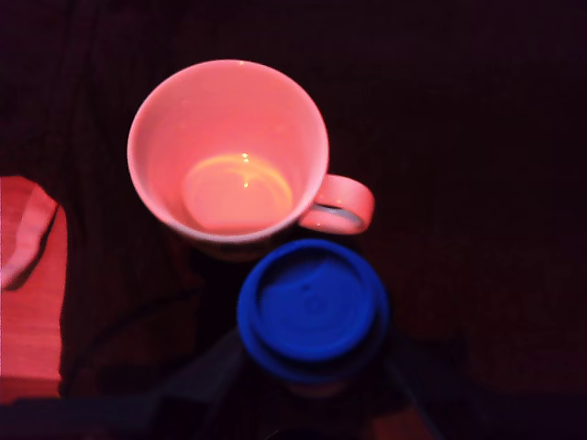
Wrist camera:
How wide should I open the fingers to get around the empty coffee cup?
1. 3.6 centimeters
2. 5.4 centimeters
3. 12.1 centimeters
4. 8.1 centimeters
4. 8.1 centimeters

